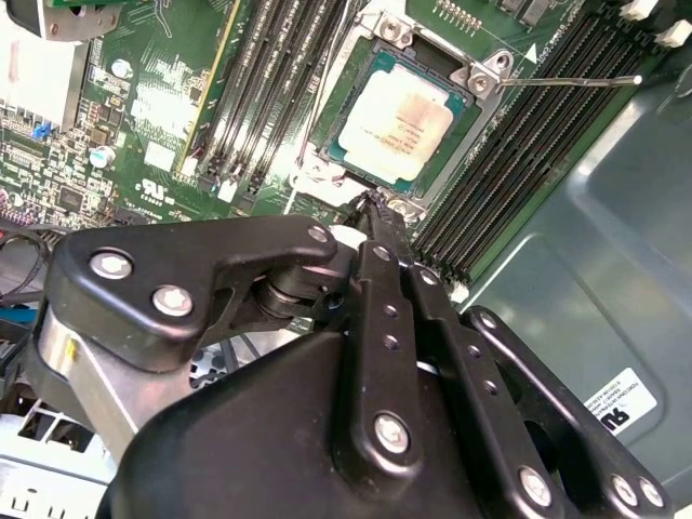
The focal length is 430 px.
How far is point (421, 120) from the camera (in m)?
0.195
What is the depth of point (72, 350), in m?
0.072
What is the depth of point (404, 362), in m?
0.082
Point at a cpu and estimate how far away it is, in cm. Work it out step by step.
Location: (402, 122)
Endpoints: (367, 172), (424, 78)
Span in pixels = √((424 - 367)² + (172 - 78)²) = 110 px
Actual span ≈ 4.9 cm
Depth = focal length · actual span / span in pixels = 430 · 4.9 / 110 = 19.2 cm
